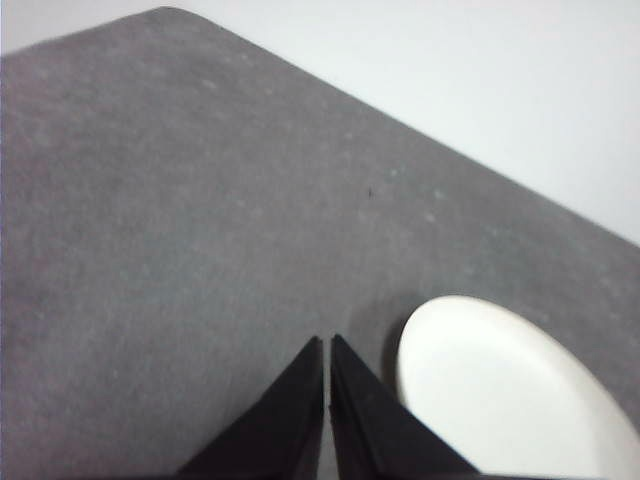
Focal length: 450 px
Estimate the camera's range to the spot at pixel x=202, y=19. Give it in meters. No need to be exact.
The spot at pixel x=202, y=19 sits about 0.66 m away.
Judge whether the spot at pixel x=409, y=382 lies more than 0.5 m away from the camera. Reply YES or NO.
NO
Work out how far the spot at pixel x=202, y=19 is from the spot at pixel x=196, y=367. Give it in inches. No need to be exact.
approx 23 in
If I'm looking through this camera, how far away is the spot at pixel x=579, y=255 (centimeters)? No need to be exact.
Looks like 63 cm.
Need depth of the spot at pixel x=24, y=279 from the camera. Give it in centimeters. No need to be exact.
23 cm from the camera.
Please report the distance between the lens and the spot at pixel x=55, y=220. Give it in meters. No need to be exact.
That's 0.27 m.
